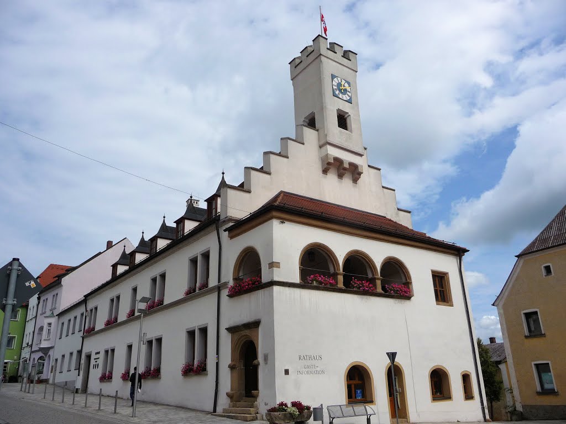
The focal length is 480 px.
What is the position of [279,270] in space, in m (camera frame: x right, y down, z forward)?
(-0.13, 2.19, 17.88)

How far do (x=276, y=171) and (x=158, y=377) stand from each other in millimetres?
11978

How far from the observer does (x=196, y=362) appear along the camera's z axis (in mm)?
20797

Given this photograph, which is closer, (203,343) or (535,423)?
(203,343)

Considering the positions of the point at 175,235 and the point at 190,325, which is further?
the point at 175,235

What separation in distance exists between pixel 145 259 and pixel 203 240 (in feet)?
23.7

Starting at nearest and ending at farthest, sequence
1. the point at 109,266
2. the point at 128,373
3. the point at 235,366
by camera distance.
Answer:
the point at 235,366, the point at 128,373, the point at 109,266

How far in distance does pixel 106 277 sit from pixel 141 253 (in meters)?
15.9

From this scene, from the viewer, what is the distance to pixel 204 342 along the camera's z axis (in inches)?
840

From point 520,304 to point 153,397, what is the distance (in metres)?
22.9

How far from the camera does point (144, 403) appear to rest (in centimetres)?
2344

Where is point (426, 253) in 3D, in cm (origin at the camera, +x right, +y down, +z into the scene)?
(712, 204, 2364)

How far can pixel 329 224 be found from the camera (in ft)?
65.6

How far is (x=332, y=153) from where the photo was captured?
24688 mm

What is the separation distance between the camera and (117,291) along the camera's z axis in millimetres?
33094

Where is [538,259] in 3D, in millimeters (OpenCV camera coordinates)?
(15986, 2996, 29844)

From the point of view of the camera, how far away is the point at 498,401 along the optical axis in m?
44.6

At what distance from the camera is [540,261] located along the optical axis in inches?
1169

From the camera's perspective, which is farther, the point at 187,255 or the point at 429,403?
the point at 187,255

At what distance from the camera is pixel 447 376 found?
21.6m

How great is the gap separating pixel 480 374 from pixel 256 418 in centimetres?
1238

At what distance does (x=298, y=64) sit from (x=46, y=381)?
36.4 m

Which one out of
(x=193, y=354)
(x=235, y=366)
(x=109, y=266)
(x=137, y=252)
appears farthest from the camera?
(x=109, y=266)
